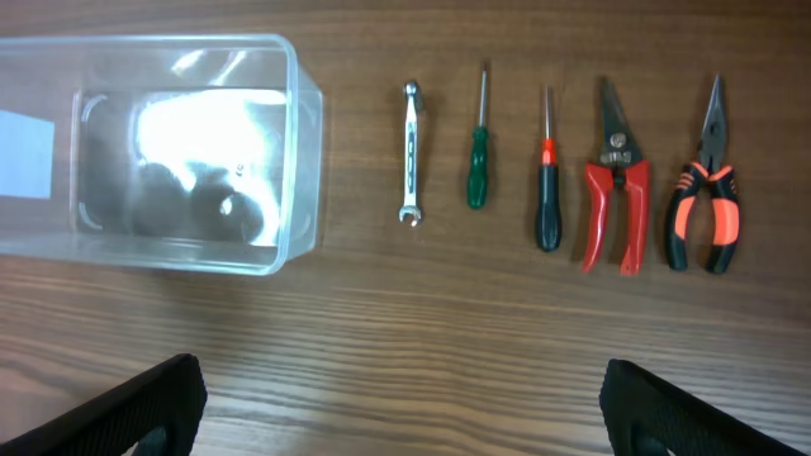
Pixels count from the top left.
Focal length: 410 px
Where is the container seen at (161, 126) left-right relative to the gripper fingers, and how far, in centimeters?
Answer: Left 25.9 centimeters.
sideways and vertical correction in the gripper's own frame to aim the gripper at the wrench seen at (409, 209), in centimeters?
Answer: Right 0.6 centimeters and down 7.5 centimeters.
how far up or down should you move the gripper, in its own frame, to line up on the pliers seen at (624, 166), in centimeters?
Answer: Down 2.8 centimeters.
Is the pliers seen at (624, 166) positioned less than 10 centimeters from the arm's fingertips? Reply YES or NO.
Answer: NO.
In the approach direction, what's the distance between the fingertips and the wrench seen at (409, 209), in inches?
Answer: Roughly 11.3 inches.
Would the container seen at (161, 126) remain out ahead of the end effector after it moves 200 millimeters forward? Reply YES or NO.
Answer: YES.
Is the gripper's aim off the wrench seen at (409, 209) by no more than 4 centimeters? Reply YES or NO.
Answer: NO.
